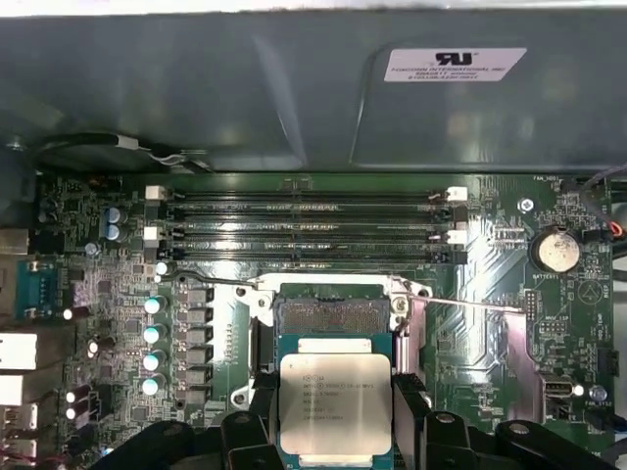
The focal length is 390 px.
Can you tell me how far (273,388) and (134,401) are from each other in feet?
0.372

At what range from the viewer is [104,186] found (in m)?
0.207

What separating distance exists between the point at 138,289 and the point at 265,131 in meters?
0.118

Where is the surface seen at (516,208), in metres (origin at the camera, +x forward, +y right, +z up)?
(0.201, 0.106, 0.017)

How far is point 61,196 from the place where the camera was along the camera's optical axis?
0.701 ft

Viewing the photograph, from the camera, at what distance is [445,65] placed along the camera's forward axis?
94 millimetres

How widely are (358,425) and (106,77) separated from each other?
14.0 cm

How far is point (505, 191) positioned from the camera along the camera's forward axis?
201 millimetres

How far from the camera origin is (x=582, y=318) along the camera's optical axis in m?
0.197

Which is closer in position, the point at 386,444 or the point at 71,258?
the point at 386,444

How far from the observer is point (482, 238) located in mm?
201

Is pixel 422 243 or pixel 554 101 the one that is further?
pixel 422 243

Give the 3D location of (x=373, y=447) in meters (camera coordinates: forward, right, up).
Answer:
(0.142, 0.022, -0.077)

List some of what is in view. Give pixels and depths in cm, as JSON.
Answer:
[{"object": "green board", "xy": [490, 295], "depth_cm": 20.0}, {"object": "open socket", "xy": [332, 315], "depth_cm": 19.8}, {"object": "white printed label", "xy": [453, 66], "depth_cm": 9.5}, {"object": "cpu", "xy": [335, 397], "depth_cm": 14.4}, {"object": "gray case wall", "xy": [197, 88], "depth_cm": 11.2}, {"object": "coin battery", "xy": [555, 250], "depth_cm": 19.3}]

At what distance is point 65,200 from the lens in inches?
8.40

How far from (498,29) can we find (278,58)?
4.8 centimetres

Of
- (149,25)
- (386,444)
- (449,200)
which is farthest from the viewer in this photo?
(449,200)

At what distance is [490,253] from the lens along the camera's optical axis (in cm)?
20.0
